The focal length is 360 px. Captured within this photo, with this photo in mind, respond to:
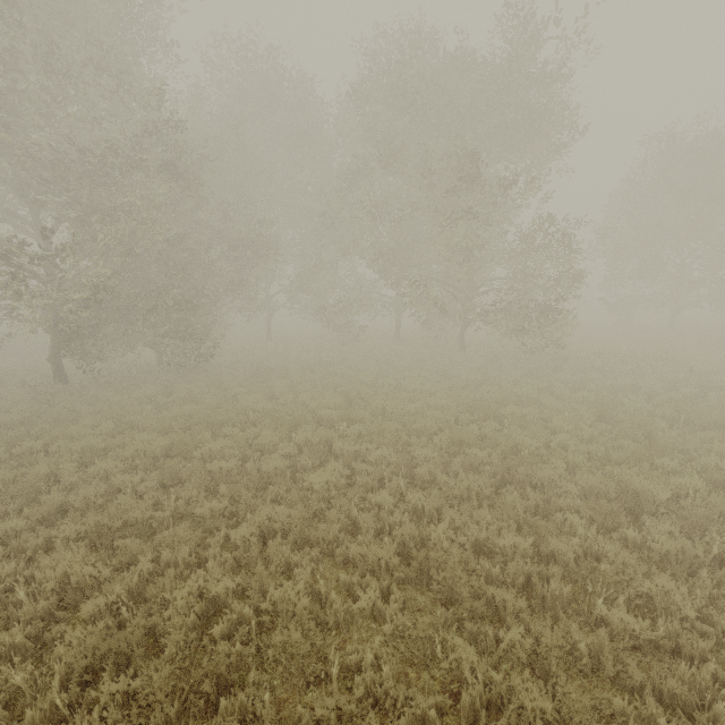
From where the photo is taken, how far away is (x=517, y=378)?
14.2 m

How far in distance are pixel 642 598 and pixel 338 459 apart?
552 centimetres

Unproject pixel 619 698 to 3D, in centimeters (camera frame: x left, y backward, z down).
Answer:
(-240, -339, 314)

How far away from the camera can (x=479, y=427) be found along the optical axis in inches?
395

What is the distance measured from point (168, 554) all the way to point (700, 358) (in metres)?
22.0

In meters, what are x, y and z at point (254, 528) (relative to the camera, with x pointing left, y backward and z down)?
(1.75, -5.86, 2.68)

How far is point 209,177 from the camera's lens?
615 inches

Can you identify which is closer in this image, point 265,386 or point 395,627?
point 395,627

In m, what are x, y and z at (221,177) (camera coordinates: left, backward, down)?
(7.38, -18.97, -9.69)

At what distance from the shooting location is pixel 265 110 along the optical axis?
68.3ft

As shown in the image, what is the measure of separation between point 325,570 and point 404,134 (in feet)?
56.9

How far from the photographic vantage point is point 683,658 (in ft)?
12.5

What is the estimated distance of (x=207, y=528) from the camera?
21.5 feet

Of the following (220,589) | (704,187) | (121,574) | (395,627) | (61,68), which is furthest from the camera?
(704,187)

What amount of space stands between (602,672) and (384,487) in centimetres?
437

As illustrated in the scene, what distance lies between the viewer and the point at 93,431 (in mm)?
10383

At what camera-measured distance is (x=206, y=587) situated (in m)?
4.71

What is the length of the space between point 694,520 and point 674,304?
81.8ft

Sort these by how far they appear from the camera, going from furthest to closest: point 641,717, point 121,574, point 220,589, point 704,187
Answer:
point 704,187 > point 121,574 > point 220,589 > point 641,717

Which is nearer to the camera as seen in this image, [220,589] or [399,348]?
[220,589]

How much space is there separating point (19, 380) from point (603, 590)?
904 inches

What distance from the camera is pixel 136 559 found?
5598 mm

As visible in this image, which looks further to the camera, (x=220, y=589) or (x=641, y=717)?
(x=220, y=589)
